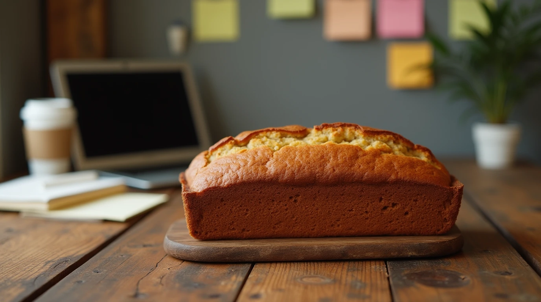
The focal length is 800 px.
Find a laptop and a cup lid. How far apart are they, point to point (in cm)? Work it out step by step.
Laptop: at (133, 117), depth ≈ 143.1 cm
Cup lid: at (48, 109), depth ≈ 128.2 cm
Offset across the image ≈ 11.2 cm
Depth offset = 143.1 − 128.2 = 14.9 cm
Straight-line distance = √(offset across the image² + depth offset²) = √(11.2² + 14.9²) = 18.6 cm
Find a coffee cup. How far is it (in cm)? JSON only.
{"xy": [48, 134], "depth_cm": 128.8}
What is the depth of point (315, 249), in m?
0.905
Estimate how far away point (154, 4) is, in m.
1.566
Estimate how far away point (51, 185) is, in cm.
117.9
